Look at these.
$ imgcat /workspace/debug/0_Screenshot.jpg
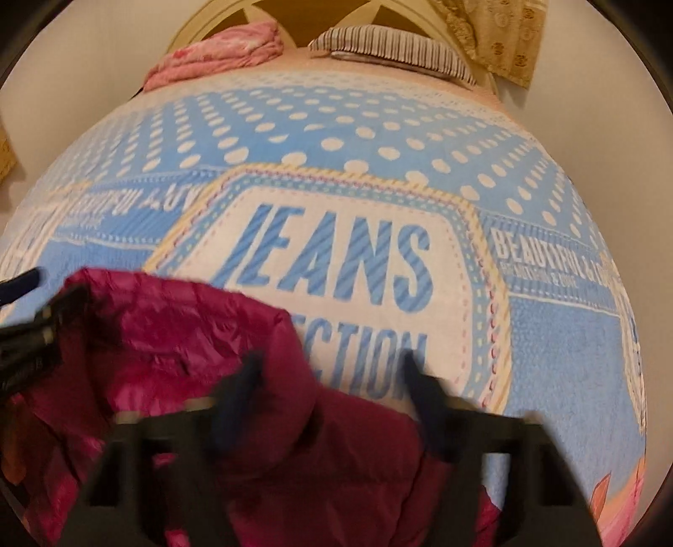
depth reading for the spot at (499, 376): 14.8 centimetres
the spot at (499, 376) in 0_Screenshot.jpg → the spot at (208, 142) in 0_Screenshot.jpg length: 41.4 centimetres
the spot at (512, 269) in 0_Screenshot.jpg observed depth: 19.7 centimetres
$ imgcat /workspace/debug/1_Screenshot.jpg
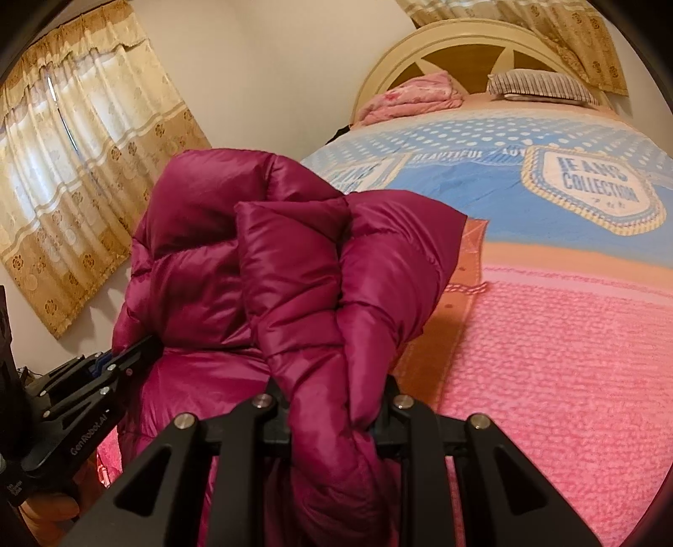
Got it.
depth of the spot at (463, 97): 106.4 centimetres
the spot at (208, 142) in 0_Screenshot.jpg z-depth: 28.7 centimetres
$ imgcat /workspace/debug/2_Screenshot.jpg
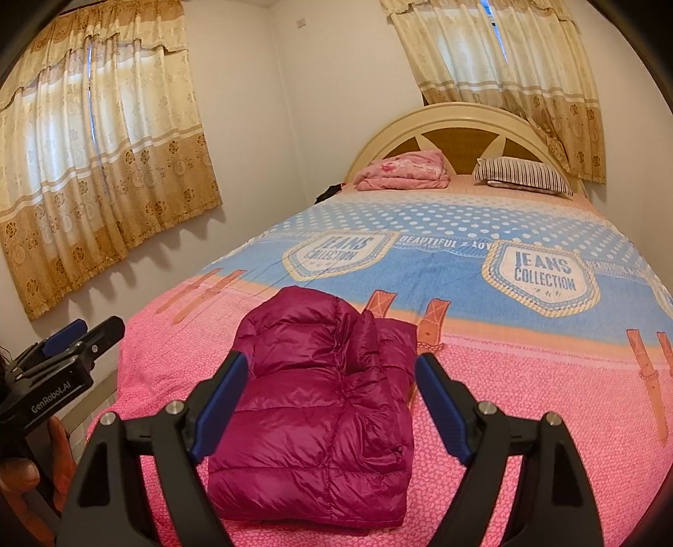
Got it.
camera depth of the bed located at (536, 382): 25.5 centimetres
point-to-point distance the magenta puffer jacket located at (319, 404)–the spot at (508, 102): 193.8 centimetres
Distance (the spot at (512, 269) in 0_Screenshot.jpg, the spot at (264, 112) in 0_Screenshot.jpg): 41.0 centimetres
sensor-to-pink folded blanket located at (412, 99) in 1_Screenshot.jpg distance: 98.9 centimetres
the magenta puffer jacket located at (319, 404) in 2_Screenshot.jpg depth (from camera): 23.4 centimetres
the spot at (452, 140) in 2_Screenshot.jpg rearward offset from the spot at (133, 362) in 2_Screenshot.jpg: 93.2 centimetres
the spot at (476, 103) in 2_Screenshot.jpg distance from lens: 117.8 centimetres
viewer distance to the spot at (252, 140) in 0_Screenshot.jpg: 28.4 centimetres
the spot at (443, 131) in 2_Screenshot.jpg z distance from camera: 140.7 centimetres
